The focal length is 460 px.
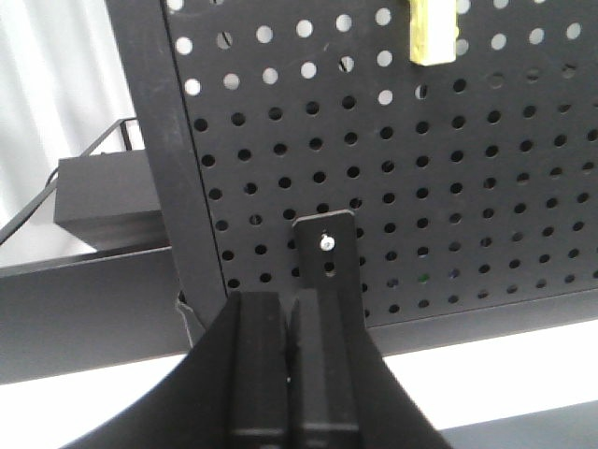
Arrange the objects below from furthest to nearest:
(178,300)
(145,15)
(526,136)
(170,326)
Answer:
(170,326) → (178,300) → (526,136) → (145,15)

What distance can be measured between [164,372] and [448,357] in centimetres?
16.4

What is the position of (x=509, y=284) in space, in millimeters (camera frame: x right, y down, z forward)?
(116, 42, 244)

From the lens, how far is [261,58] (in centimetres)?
18.9

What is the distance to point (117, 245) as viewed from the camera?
11.22 inches

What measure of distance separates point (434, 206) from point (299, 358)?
0.16 meters

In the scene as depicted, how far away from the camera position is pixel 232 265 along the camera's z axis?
0.733 feet

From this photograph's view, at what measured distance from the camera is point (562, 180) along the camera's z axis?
0.732 feet

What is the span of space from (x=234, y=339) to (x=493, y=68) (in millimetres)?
171

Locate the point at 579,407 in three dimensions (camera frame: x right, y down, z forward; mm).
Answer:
(146, 102, 232)

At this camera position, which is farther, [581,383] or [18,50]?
[18,50]

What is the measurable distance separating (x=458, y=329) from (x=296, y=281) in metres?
0.10

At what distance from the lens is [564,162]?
21.9cm

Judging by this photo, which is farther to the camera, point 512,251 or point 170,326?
point 170,326

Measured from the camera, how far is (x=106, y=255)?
257 millimetres

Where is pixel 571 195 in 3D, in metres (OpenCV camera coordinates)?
(0.138, -0.004, 0.227)

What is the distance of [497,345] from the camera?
25.2cm

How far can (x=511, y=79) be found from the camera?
20.4 centimetres

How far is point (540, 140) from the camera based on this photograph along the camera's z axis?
214 millimetres

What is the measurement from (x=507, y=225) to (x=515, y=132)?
4.7 cm

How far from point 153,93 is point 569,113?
18.4 centimetres

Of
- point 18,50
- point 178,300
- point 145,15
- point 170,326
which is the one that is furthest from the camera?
point 18,50

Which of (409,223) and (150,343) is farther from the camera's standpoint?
(150,343)
